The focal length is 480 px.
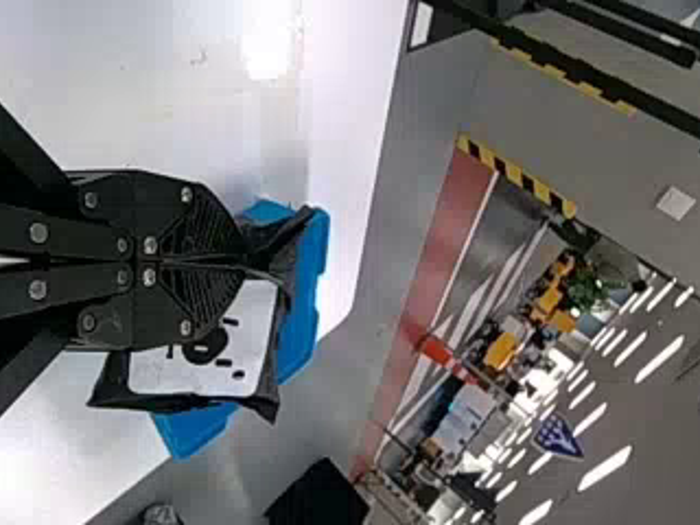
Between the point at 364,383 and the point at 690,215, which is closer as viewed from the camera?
the point at 690,215

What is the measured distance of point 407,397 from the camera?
595.8 cm

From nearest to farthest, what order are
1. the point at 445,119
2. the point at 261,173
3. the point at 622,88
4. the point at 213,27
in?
the point at 213,27 → the point at 261,173 → the point at 622,88 → the point at 445,119

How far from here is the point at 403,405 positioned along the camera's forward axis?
6.109 metres

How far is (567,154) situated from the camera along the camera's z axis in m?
2.279

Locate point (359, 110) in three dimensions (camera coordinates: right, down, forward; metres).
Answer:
(0.013, -0.186, 0.578)

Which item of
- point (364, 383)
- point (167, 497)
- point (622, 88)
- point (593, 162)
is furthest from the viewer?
point (364, 383)

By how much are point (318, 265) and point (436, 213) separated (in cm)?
269.4

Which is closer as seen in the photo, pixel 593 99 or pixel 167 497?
pixel 593 99

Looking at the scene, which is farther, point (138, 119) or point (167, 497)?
point (167, 497)

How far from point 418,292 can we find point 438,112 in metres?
1.844

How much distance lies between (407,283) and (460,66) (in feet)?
5.712

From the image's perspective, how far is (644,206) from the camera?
2124 mm

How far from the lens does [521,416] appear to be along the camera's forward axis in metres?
6.889

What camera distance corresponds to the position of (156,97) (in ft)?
1.259

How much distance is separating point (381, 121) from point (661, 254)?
2.115m

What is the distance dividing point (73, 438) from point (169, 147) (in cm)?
35.4

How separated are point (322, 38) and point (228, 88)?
11.1 centimetres

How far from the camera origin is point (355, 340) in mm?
3474

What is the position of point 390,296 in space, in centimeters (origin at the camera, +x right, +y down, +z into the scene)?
(30.5, 25.1, 349.9)

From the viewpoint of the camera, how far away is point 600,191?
2238mm

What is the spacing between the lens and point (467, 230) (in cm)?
390.9

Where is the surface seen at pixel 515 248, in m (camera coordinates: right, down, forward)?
(2.014, -0.174, 5.612)
